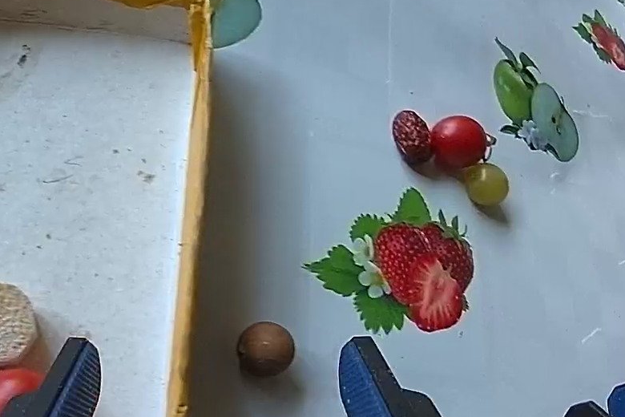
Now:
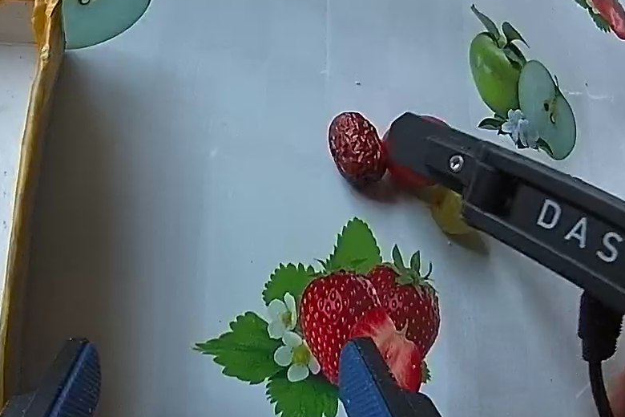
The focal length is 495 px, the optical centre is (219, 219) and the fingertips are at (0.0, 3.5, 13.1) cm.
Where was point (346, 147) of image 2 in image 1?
[406, 134]
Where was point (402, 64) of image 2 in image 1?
[443, 80]
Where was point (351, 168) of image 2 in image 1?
[409, 149]
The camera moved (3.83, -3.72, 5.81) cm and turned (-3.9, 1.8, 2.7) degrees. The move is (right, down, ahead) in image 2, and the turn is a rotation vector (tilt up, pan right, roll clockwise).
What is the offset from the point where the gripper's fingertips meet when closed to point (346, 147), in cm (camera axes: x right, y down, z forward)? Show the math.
Same point in image 1: (406, 134)
Lens distortion: too large to triangulate
Depth ≈ 18.1 cm
Right of the camera ≈ 4.8 cm
Down from the camera ≈ -2.7 cm
From the fingertips = (right, down, depth) - fingertips = (4.8, -2.7, 18.1) - (0.0, 3.5, 13.1) = (4.8, -6.2, 5.0) cm
Between the fingers? no
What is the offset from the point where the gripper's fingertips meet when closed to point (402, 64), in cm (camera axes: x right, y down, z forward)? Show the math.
Same point in image 1: (443, 80)
Lens distortion: too large to triangulate
Depth ≈ 21.2 cm
Right of the camera ≈ 8.6 cm
Down from the camera ≈ -7.2 cm
From the fingertips = (right, down, depth) - fingertips = (8.6, -7.2, 21.2) - (0.0, 3.5, 13.1) = (8.6, -10.7, 8.1) cm
Between the fingers? no
